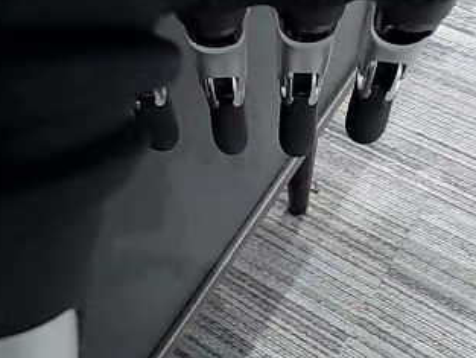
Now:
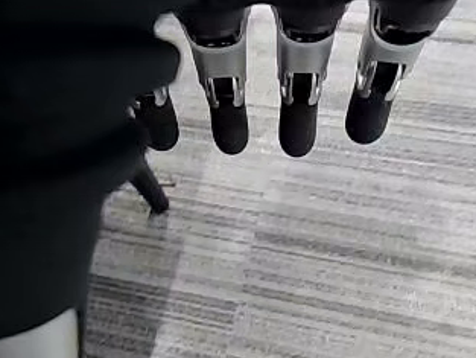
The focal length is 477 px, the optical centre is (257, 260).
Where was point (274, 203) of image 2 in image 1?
[417, 244]
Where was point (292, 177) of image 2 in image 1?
[444, 223]
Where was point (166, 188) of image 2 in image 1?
[309, 192]
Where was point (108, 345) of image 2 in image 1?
[208, 330]
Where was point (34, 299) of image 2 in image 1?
on the gripper
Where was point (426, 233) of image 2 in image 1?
out of view
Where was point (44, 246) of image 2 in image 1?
on the gripper
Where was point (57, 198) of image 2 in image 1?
on the gripper
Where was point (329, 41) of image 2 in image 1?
on the gripper
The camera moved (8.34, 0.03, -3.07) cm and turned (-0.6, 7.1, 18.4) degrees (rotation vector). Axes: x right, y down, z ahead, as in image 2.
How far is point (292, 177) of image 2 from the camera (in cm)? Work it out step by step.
Same point in image 1: (444, 223)
Lens distortion: small
With the camera's turn undone = (444, 223) rotated by (0.6, -7.1, -18.4) degrees = (359, 174)
Shift in x = 359 − 292 = 67 px
Pixels from centre = 359 − 257 = 102 px
Depth = (focal length × move right − pixels from centre × move ahead) / shift = (477 × 8.34 − 102 × (-3.07)) / 67 = (3978.18 − (-313.14)) / 67 = 4291.32 / 67 = 64.0 cm
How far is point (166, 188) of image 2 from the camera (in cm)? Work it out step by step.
Same point in image 1: (309, 192)
Lens distortion: small
With the camera's turn undone = (309, 192) rotated by (0.6, -7.1, -18.4) degrees = (226, 184)
Shift in x = 226 − 166 = 60 px
Pixels from centre = 226 − 257 = -31 px
Depth = (focal length × move right − pixels from centre × move ahead) / shift = (477 × 8.34 − (-31) × (-3.07)) / 60 = (3978.18 − 95.17) / 60 = 3883.01 / 60 = 64.7 cm
